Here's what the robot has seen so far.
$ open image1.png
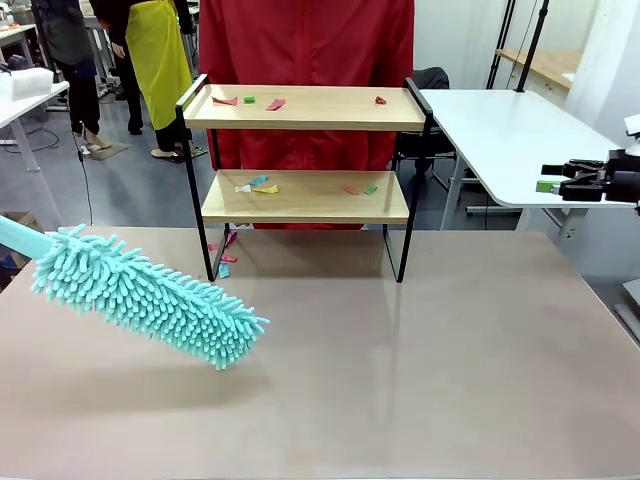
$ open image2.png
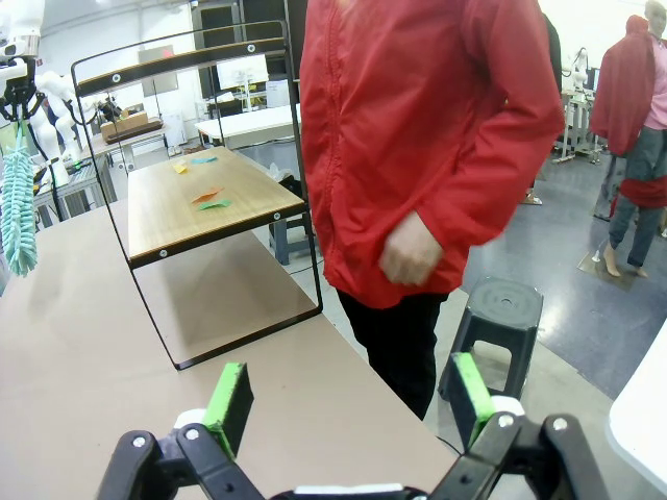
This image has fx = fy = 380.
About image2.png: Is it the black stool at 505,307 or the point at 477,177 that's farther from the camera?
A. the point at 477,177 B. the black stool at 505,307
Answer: B.
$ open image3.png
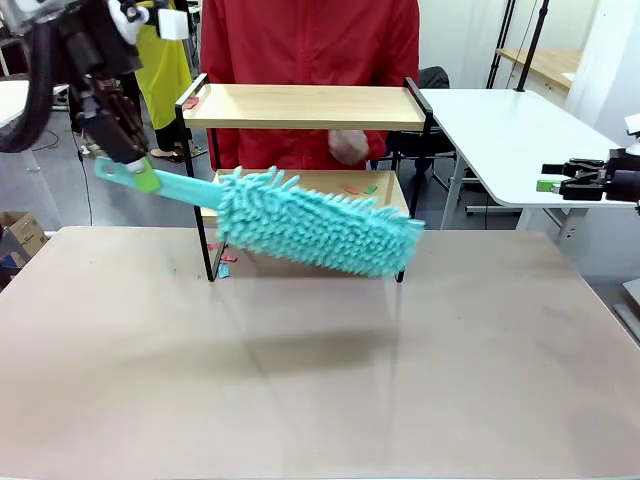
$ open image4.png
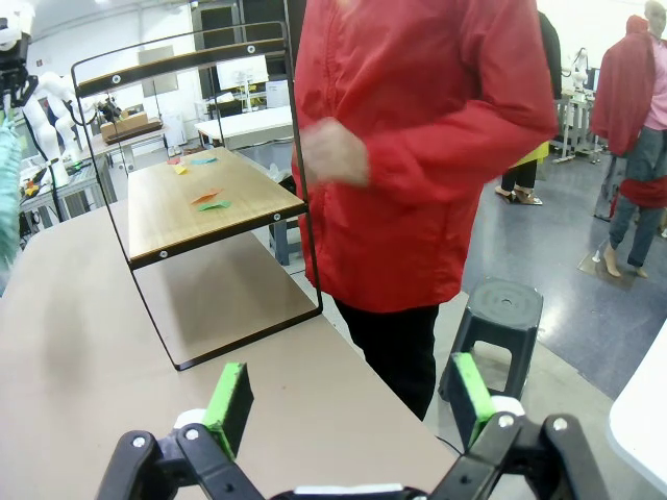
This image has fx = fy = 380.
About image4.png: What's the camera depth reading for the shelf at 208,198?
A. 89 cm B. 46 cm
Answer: B.
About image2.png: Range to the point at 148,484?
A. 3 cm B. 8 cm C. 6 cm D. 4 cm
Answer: B.
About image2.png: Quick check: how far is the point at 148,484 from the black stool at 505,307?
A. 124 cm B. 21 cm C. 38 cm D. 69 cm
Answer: A.
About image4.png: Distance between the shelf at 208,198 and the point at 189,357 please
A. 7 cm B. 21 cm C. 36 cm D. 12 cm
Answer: B.
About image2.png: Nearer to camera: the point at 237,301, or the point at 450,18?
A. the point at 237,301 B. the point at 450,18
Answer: B.
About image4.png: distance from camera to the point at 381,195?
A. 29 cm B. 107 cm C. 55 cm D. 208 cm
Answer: C.
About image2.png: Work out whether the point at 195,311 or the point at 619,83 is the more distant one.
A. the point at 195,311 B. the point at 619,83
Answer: B.
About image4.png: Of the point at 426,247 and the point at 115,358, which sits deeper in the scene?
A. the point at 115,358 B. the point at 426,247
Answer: B.
